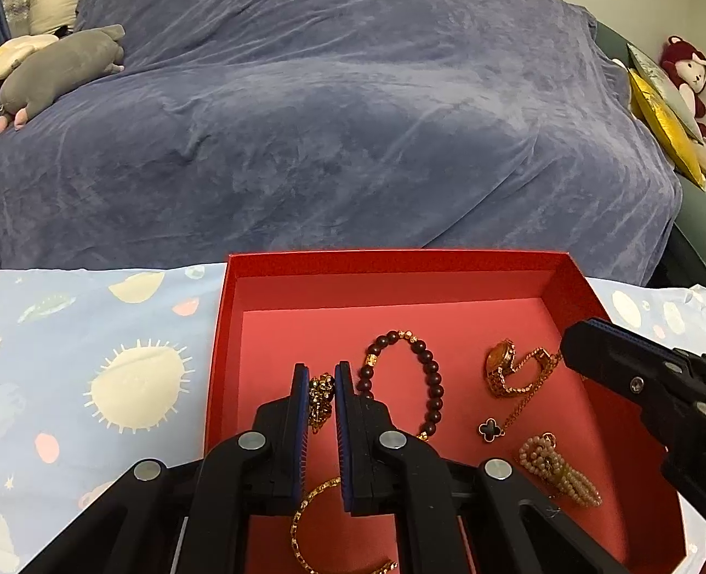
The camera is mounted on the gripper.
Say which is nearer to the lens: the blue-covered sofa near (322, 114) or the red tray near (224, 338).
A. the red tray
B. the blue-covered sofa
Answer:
A. the red tray
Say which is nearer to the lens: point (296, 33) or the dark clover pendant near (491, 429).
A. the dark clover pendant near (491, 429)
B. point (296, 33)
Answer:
A. the dark clover pendant near (491, 429)
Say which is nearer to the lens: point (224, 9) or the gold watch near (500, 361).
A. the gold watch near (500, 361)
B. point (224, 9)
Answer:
A. the gold watch near (500, 361)
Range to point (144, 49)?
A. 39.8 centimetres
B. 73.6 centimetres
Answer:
B. 73.6 centimetres
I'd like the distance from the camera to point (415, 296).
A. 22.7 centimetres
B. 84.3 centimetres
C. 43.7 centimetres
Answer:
A. 22.7 centimetres
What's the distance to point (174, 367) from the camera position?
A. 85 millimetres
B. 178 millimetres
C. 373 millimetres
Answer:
B. 178 millimetres
